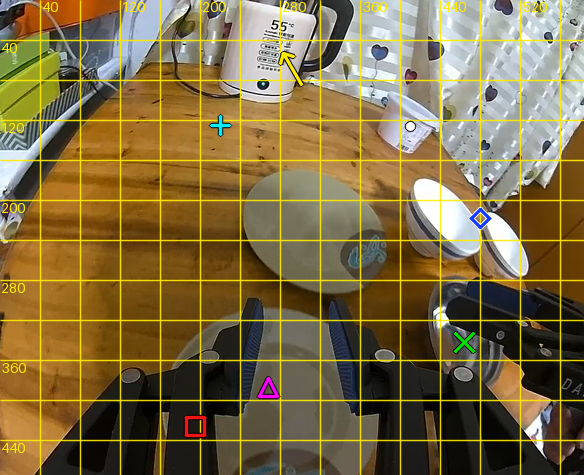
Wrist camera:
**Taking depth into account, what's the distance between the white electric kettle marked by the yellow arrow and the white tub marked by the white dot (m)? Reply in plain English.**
Close to 0.257 metres.

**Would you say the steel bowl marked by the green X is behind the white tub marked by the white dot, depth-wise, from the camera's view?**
No

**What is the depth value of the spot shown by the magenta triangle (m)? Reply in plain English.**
About 0.169 metres from the camera.

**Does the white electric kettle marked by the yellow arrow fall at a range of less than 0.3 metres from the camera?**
No

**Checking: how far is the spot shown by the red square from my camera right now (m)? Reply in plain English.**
Approximately 0.048 metres.

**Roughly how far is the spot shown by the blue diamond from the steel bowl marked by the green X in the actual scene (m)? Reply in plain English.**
Around 0.308 metres.

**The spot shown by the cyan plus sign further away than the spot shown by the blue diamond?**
No

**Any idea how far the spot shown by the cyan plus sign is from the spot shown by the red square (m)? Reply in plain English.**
Straight line: 0.368 metres.

